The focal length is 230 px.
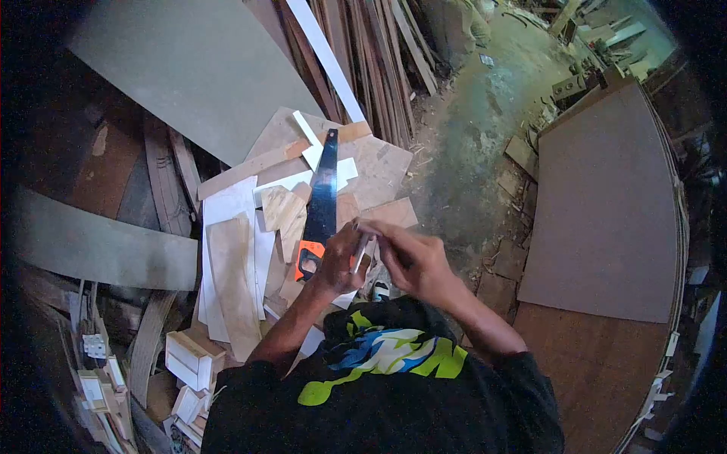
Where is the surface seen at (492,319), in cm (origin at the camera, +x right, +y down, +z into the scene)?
(18.7, 13.7, 30.0)

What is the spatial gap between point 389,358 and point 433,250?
0.181 m

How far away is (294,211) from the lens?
0.669 metres

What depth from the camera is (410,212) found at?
701mm

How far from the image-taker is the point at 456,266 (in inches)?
56.00

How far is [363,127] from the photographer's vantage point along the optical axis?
74.9 centimetres

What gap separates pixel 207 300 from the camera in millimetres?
606

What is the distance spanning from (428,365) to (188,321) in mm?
857

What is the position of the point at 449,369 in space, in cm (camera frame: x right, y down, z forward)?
(10.7, 18.8, 25.7)

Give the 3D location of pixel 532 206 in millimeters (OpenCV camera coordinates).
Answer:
(1205, -169, 1409)

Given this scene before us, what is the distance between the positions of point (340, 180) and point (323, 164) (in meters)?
0.079

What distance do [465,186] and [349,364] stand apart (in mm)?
1429

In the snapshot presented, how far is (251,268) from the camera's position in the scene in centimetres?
65.0

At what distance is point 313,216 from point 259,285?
0.277 meters

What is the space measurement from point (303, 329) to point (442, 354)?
0.712 ft

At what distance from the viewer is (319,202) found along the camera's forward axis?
69.0cm

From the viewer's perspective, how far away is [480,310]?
0.966 feet

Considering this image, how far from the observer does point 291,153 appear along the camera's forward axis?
71.3 centimetres
